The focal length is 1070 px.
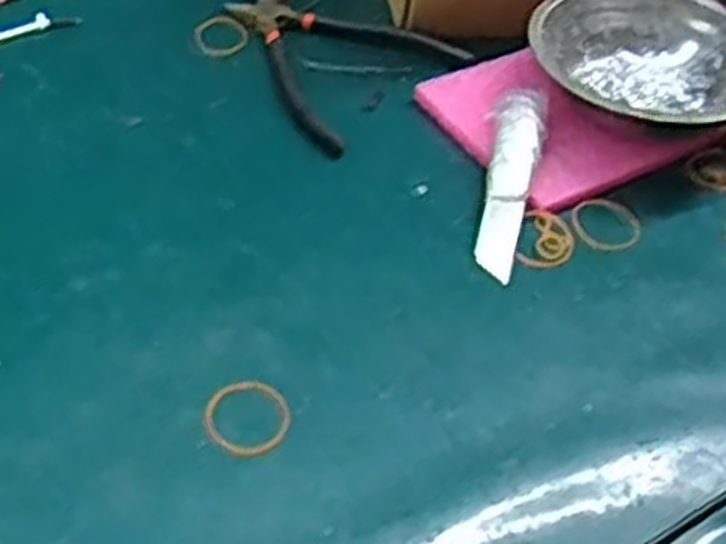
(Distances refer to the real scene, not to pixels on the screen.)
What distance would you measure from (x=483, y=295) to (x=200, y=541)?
0.589 feet

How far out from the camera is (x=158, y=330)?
46.8 cm

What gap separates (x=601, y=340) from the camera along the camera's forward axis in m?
0.497

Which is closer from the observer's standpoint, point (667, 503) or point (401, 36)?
point (667, 503)

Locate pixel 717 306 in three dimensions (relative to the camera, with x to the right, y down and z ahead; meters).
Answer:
(0.165, 0.015, 0.521)

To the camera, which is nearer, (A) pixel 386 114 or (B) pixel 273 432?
(B) pixel 273 432

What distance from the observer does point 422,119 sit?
60.2cm

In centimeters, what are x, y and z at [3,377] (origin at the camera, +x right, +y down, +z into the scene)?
(-15.0, 4.5, 44.0)

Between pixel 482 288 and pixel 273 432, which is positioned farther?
pixel 482 288

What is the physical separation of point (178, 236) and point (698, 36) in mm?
324

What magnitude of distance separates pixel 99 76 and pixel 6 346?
20.1 cm

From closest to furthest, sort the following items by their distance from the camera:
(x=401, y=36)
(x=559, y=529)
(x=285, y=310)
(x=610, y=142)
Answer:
(x=559, y=529)
(x=285, y=310)
(x=610, y=142)
(x=401, y=36)

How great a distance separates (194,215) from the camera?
0.516 meters

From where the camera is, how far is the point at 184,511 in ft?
1.343

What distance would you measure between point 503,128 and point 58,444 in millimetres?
277

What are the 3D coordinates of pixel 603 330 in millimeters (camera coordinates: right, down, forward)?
(108, 25, 501)

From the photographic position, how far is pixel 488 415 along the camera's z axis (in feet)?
1.511

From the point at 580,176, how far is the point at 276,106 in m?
0.167

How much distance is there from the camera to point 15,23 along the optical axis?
0.610 meters

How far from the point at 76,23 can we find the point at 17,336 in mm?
244

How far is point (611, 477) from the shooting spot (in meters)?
0.449

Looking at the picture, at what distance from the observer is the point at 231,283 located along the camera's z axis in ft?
1.608

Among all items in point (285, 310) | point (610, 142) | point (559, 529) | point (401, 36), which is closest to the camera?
point (559, 529)
